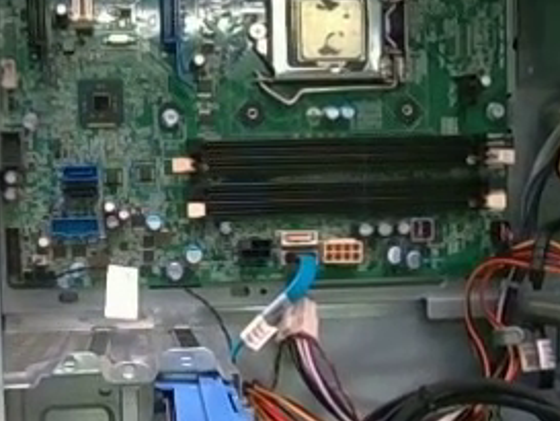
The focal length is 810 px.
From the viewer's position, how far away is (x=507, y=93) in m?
0.421

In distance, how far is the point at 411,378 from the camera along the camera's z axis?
41.3cm

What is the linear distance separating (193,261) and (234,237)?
2.3 centimetres

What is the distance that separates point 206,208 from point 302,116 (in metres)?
0.064

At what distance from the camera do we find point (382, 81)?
401 mm

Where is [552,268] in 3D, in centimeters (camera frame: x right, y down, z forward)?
(11.9, 2.6, 37.6)

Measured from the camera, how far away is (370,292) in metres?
0.409

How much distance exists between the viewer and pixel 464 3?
0.411m

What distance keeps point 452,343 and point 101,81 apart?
8.48 inches

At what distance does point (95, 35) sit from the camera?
1.242ft

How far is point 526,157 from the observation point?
1.390 feet

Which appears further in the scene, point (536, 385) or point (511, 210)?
point (511, 210)

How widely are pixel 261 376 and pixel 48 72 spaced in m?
0.178

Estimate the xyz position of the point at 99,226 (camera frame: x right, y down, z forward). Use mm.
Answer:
(-85, 8, 375)

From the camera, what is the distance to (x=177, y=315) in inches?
15.17

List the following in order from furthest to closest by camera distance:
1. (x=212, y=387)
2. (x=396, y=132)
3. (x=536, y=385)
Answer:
(x=396, y=132) > (x=536, y=385) > (x=212, y=387)

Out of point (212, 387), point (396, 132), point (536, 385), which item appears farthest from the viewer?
point (396, 132)

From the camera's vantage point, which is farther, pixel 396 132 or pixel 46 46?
pixel 396 132

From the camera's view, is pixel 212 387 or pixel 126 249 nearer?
pixel 212 387

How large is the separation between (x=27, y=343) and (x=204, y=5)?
0.581 feet

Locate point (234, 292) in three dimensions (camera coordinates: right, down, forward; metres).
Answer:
(-0.022, 0.040, 0.392)

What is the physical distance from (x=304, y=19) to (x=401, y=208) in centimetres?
10.0

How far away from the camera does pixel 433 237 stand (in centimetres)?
40.2
